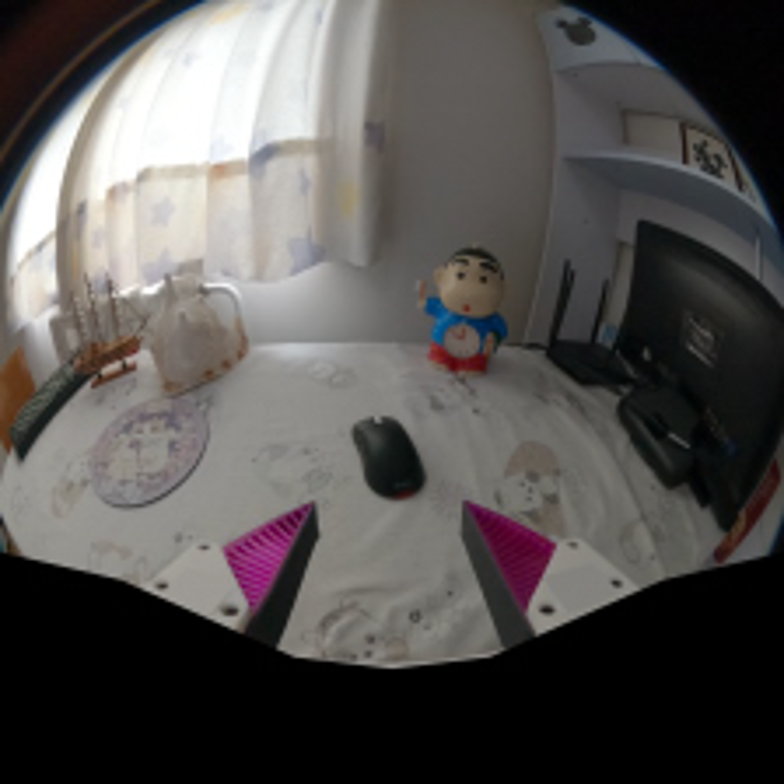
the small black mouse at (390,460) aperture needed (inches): 2.3
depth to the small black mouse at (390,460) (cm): 33.2
